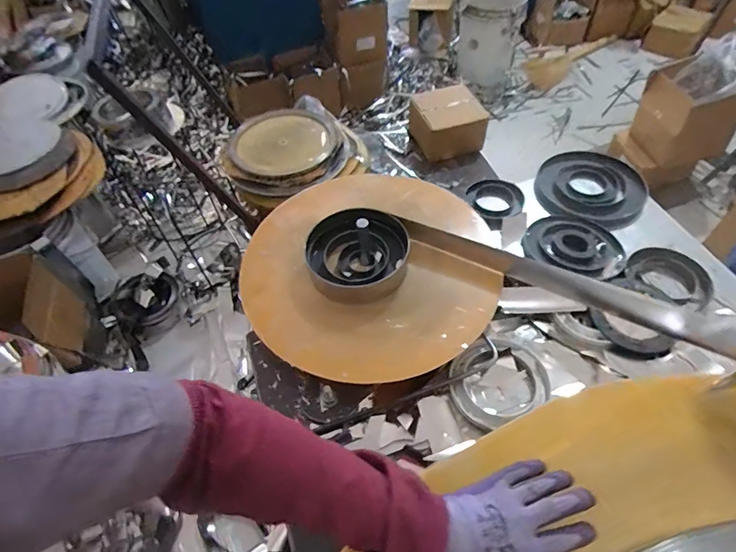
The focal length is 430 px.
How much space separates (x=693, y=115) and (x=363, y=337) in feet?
5.210

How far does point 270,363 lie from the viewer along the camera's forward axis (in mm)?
636

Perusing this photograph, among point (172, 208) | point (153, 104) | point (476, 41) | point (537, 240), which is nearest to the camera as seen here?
point (537, 240)

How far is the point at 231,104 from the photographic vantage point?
87.88 inches

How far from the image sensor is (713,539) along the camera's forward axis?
1.273 ft

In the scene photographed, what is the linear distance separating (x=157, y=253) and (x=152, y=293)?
0.284 m

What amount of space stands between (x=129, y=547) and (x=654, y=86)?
7.349ft

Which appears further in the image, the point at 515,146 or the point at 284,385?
the point at 515,146

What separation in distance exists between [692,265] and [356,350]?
550 millimetres

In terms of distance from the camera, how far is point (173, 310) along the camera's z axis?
60.85 inches

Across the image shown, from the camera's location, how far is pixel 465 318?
59.4cm

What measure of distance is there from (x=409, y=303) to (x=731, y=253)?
1354 mm

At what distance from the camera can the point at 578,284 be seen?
2.077ft

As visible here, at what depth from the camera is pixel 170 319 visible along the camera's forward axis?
154.7 cm

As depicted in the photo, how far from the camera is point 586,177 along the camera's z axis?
81.7cm

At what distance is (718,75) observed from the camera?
150.4 cm

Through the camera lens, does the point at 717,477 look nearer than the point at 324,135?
Yes

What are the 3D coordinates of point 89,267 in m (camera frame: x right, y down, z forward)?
(-0.995, -0.029, 1.538)

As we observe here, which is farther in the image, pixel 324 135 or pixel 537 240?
pixel 324 135

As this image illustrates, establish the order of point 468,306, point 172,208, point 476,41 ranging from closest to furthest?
point 468,306 < point 172,208 < point 476,41

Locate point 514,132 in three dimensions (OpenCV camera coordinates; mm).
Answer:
(702, -689, 2066)

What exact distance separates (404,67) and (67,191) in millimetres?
1857

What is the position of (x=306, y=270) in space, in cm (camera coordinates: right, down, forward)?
(-9.1, -0.8, 64.1)
